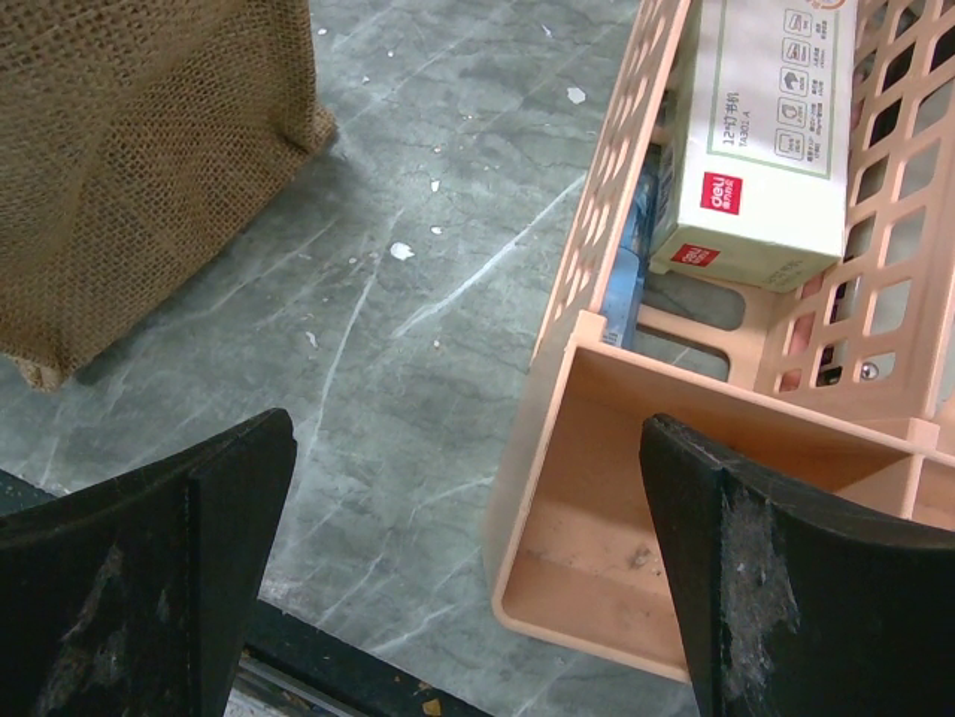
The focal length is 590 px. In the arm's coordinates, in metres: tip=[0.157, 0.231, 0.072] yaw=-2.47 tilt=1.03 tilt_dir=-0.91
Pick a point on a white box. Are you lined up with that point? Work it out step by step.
White box: at (757, 153)
Going straight down, the gripper lands at: (477, 427)
Gap right in the picture ≈ 0.089 m
Gap up in the picture ≈ 0.086 m
Picture right, in the arm's axes = (cos(yaw), sin(yaw)) = (cos(-2.47), sin(-2.47)) = (-0.783, -0.622)
Picture up, in the arm's axes = (-sin(yaw), cos(yaw)) = (0.622, -0.783)
Move = gap right × picture right + gap up × picture up = 0.089 × (-0.783, -0.622) + 0.086 × (0.622, -0.783) = (-0.016, -0.123) m
New position = tip + move = (0.157, 0.231) + (-0.016, -0.123) = (0.141, 0.108) m
Length of the move = √((-0.016)² + (-0.123)²) = 0.124 m
Lined up (within 0.02 m)? 0.124 ≥ 0.02, so no
